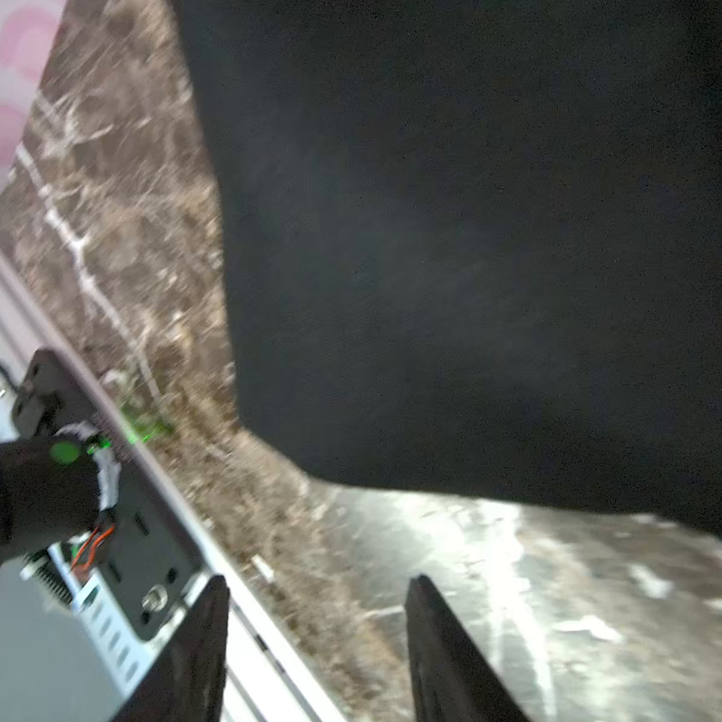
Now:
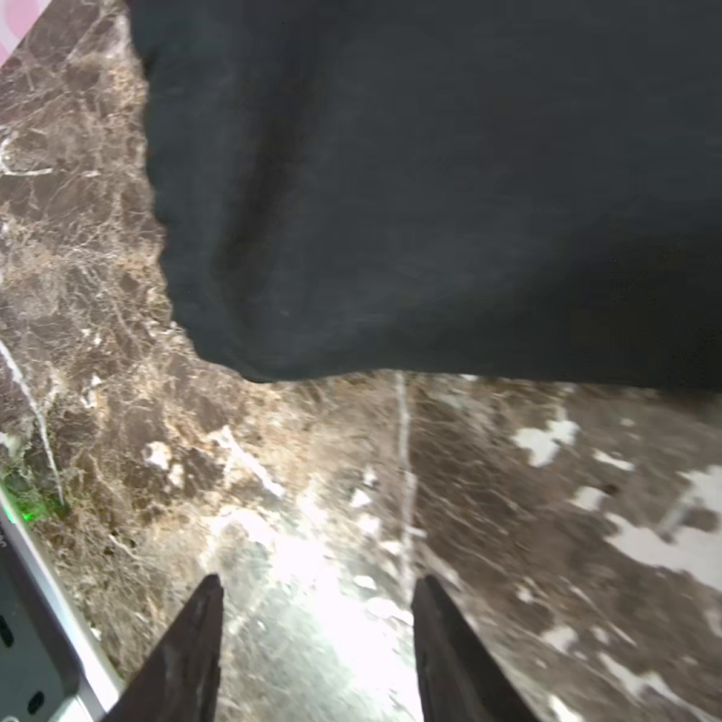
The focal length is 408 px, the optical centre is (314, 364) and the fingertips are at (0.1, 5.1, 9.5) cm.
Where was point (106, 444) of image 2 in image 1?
[193, 369]
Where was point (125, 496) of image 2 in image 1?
[215, 412]
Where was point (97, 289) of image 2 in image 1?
[164, 233]
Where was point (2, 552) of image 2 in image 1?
[129, 465]
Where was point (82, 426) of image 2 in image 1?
[172, 357]
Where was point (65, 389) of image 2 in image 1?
[154, 327]
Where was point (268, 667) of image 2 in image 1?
[351, 546]
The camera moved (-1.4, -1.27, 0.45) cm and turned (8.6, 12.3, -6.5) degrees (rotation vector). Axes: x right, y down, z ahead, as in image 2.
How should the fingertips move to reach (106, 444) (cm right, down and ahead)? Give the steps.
Match in image 1: (193, 369)
Lens distortion: small, but non-square pixels can throw off triangulation
Depth ≈ 21.4 cm
Right of the camera ≈ -11.0 cm
Down from the camera ≈ 3.9 cm
From the fingertips = (right, down, depth) - fingertips = (-11.0, 3.9, 21.4) - (0.1, 5.1, 9.5) = (-11.1, -1.2, 11.9) cm
Between the fingers? no
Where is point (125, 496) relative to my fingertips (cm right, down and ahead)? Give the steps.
Match in image 1: (215, 412)
Lens distortion: small, but non-square pixels can throw off triangulation
Depth ≈ 20.6 cm
Right of the camera ≈ -9.6 cm
Down from the camera ≈ 6.2 cm
From the fingertips = (right, down, depth) - fingertips = (-9.6, 6.2, 20.6) - (0.1, 5.1, 9.5) = (-9.7, 1.1, 11.1) cm
Between the fingers? no
